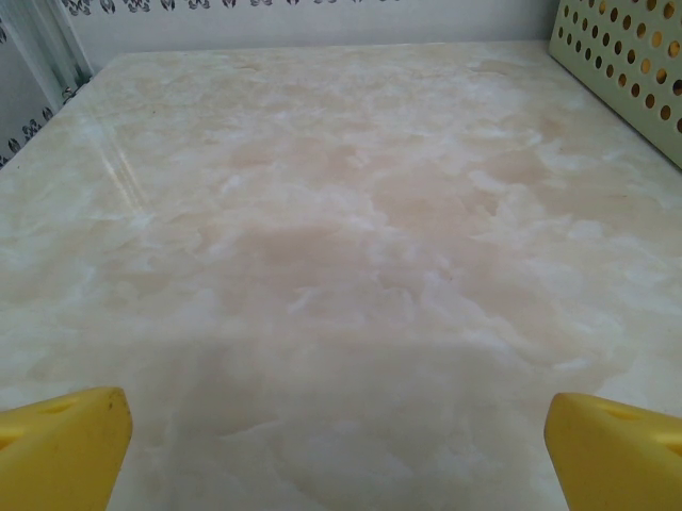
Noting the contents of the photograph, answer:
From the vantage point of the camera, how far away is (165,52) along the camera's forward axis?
41.9 cm

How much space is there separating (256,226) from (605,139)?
9.17 inches

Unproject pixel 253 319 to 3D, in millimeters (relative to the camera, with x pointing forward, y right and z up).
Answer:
(193, -37, -28)

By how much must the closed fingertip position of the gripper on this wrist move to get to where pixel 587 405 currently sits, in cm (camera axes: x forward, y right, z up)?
(-1.2, 4.9, 0.5)

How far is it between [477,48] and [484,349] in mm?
315

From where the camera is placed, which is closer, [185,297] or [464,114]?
[185,297]

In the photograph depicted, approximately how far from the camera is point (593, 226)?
22.1cm

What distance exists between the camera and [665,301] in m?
0.186

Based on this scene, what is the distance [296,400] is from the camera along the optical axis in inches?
6.53

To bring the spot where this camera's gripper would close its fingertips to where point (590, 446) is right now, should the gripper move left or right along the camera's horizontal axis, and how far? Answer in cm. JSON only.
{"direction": "right", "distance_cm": 4.8}

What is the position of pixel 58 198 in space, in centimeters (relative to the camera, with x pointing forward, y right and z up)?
(26.5, -17.6, 3.9)

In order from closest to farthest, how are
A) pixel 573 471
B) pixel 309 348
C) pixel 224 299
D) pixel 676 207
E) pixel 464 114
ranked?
pixel 573 471, pixel 309 348, pixel 224 299, pixel 676 207, pixel 464 114

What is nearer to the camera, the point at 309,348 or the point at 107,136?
the point at 309,348

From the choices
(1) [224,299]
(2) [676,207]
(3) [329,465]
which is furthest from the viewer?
(2) [676,207]

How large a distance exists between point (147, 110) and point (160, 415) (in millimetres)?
265

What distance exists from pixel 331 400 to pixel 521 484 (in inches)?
2.83

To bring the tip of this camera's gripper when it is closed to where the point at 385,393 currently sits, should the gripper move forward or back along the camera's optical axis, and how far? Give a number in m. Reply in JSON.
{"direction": "forward", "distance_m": 0.072}

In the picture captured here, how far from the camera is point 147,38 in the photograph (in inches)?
16.39

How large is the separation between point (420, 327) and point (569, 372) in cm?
6.1

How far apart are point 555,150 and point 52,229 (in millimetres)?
314

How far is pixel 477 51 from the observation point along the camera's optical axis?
0.375 meters

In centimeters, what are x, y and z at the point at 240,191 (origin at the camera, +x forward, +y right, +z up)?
(25.9, -5.8, 4.2)

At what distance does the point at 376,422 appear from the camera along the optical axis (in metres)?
0.158

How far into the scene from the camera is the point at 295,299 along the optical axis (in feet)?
0.655

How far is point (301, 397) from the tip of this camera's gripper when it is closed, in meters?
0.077

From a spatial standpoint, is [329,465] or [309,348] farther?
[309,348]

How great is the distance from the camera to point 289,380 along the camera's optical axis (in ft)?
0.564
